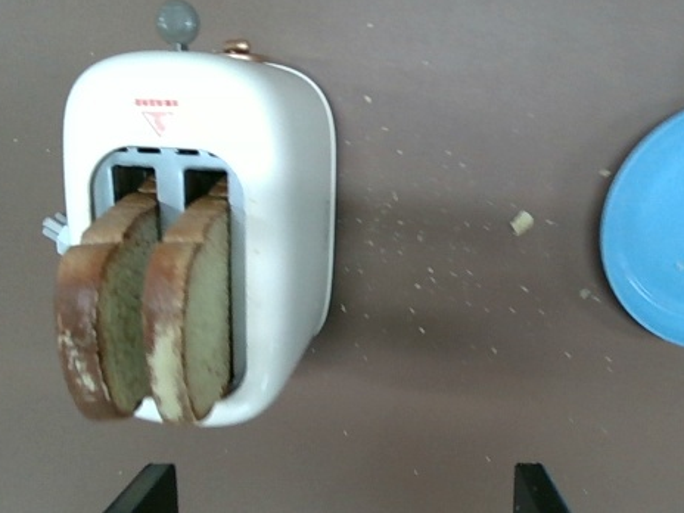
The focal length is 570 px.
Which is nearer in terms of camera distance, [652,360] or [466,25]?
[466,25]

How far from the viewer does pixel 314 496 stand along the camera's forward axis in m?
0.551

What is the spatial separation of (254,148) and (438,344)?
0.859 feet

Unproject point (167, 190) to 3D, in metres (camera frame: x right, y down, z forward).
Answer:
(-0.097, -0.037, 0.328)

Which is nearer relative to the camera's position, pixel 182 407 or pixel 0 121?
pixel 182 407

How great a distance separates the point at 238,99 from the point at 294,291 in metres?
0.116

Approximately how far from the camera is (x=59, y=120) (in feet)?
1.615

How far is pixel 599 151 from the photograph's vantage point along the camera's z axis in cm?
43.4

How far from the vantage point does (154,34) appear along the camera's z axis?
1.521 ft

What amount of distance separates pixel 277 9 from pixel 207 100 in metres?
0.177

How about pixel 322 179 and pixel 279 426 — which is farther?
pixel 279 426

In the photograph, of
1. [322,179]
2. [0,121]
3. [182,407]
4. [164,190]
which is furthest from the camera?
[0,121]

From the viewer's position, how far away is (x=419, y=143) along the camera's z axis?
0.454 meters

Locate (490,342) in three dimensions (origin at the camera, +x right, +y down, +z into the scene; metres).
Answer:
(0.129, 0.075, 0.486)

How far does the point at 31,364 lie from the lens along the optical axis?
1.831 feet

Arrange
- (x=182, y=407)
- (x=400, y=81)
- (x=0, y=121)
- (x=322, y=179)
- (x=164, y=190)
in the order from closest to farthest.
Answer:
(x=182, y=407), (x=164, y=190), (x=322, y=179), (x=400, y=81), (x=0, y=121)

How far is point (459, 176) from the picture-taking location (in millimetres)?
455

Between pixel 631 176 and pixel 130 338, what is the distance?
0.365 meters

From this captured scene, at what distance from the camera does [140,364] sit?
32.2cm

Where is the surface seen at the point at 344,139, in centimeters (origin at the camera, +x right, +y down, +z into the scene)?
(0.2, -9.4, 46.2)

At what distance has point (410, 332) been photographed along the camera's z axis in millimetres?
495

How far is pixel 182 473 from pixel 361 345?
227 millimetres

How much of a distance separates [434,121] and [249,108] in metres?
0.188
